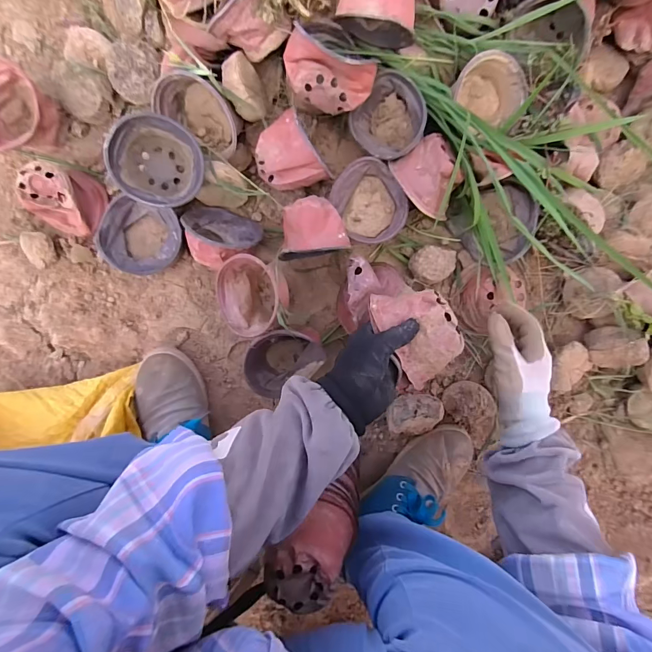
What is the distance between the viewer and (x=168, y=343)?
56.7cm

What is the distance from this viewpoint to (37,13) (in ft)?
1.839

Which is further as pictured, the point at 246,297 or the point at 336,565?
the point at 246,297

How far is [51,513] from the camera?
27.5 cm

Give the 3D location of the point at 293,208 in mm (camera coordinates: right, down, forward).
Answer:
(-39, -148, 474)

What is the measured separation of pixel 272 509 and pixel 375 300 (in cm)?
22.8

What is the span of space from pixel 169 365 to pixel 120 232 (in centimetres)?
19.0

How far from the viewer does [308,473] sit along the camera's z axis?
31.2 centimetres

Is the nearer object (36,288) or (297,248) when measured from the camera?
(297,248)

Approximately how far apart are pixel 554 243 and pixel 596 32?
0.273 meters

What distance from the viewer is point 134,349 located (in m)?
0.575

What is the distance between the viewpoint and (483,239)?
480 millimetres

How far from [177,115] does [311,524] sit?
0.534 m

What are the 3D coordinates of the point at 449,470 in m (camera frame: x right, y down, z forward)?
(0.179, 0.208, 0.523)

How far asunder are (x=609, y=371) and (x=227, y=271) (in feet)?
1.862

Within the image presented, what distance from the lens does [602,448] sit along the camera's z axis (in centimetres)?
54.0

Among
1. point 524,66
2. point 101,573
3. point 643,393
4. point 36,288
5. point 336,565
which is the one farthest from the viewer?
point 36,288

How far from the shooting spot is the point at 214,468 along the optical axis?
0.284 metres

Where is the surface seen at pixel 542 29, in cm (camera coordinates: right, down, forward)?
(29.8, -40.7, 48.9)

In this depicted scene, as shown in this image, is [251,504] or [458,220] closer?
[251,504]

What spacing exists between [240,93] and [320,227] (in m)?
0.188

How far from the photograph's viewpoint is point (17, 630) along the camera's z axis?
20.4 cm

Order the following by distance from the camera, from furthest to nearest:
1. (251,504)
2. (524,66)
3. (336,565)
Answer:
(524,66), (336,565), (251,504)
